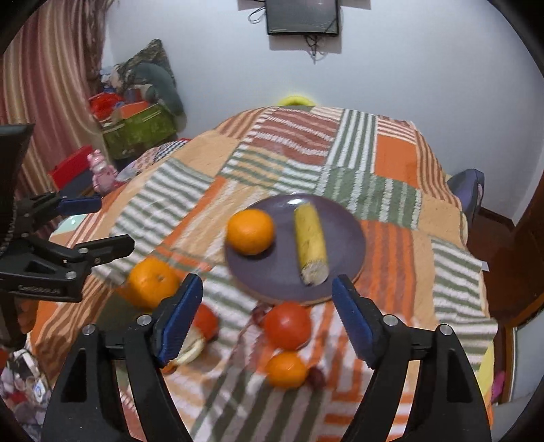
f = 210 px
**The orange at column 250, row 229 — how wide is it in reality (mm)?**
61 mm

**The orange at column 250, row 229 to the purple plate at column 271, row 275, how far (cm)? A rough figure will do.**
6 cm or so.

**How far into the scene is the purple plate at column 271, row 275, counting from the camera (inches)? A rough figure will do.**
Roughly 10 in from the viewpoint.

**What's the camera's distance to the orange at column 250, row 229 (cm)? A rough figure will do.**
26 cm or so.

